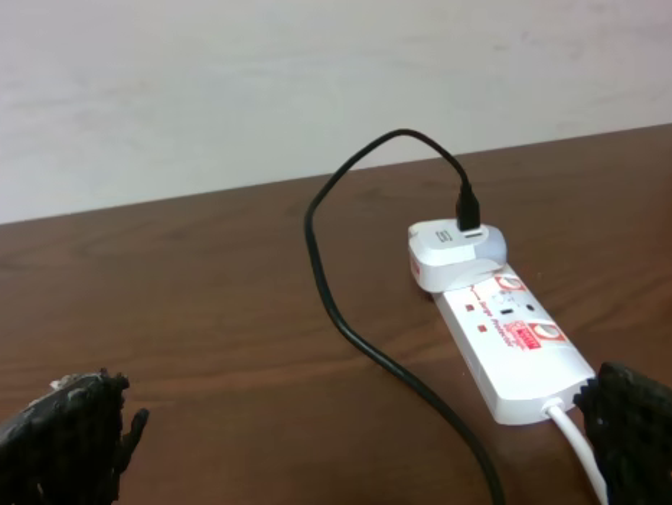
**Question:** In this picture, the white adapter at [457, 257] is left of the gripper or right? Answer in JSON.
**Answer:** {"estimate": "right"}

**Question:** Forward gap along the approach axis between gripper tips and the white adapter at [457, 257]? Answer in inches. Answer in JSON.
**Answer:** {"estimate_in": 9.1}

